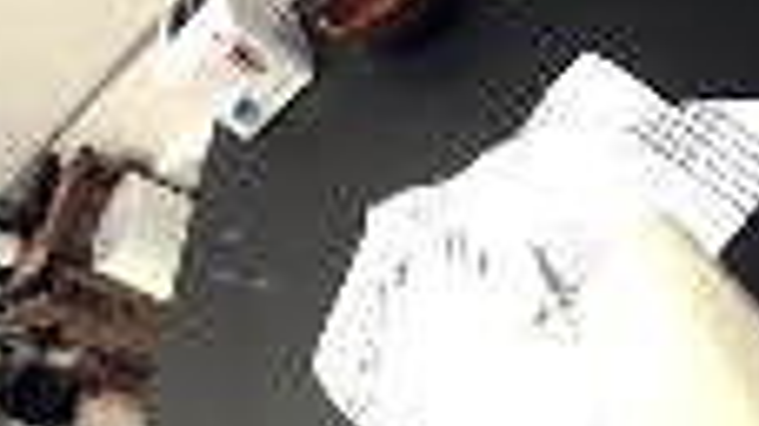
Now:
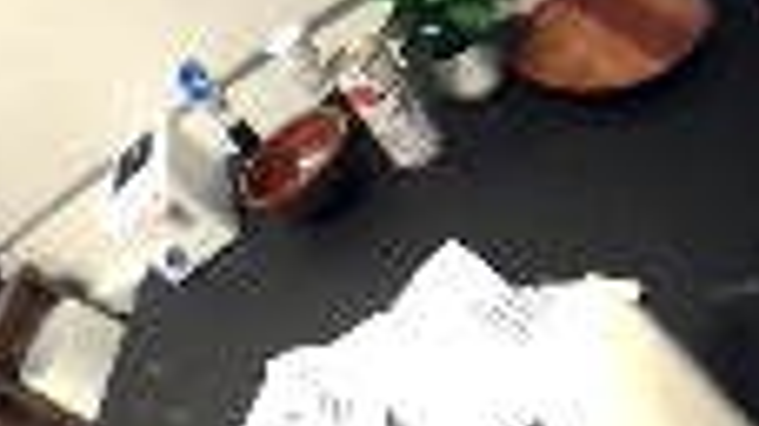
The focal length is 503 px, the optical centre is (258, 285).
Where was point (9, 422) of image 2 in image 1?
[84, 310]
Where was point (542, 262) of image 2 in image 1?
[690, 81]
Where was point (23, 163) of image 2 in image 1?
[67, 37]
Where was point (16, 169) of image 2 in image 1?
[60, 46]
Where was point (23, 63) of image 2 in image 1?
out of view
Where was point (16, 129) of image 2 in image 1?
[54, 1]
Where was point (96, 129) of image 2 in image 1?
out of view
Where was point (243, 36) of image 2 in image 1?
out of view
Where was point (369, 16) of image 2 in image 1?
out of view
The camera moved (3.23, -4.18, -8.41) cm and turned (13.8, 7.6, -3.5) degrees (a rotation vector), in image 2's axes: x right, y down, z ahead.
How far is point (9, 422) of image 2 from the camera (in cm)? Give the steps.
In image 1: (84, 310)
Lens distortion: too large to triangulate
Depth by eye ~ 146.3 cm
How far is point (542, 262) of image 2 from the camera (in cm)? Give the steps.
In image 1: (690, 81)
Lens distortion: too large to triangulate
Depth by eye ~ 45.8 cm
